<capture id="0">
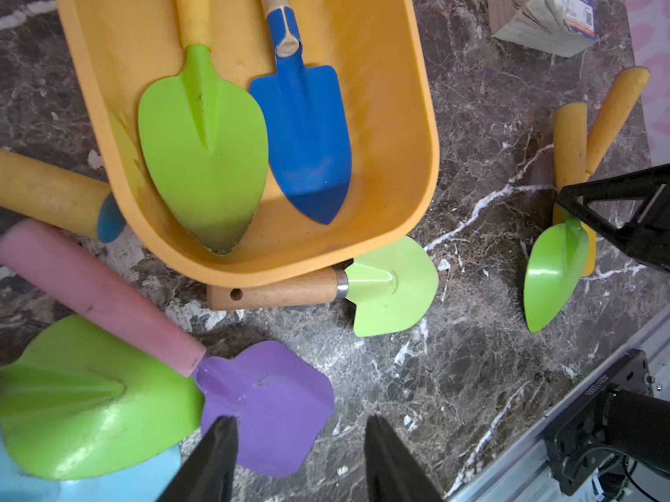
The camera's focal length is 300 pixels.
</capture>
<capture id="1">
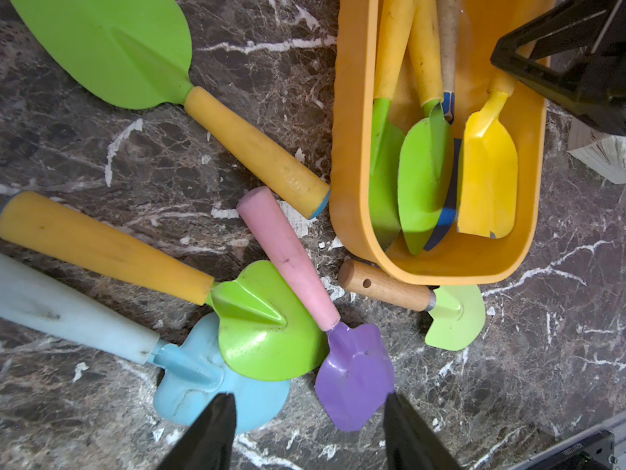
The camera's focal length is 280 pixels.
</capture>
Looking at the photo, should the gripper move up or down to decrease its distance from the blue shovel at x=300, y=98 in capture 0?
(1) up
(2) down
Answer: 1
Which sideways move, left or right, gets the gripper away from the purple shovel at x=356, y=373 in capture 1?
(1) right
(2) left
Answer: 2
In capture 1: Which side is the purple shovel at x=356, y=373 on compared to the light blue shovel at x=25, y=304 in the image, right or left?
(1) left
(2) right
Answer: 2
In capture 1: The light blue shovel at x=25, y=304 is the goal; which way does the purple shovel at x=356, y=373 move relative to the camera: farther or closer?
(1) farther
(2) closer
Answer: 2
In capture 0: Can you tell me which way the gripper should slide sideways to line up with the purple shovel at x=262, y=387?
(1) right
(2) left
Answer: 2
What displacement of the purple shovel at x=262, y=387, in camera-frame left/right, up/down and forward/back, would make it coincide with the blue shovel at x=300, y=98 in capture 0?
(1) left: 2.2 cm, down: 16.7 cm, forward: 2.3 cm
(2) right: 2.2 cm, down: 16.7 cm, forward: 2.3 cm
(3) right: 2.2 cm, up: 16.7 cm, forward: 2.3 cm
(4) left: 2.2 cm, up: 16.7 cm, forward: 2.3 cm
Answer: 3
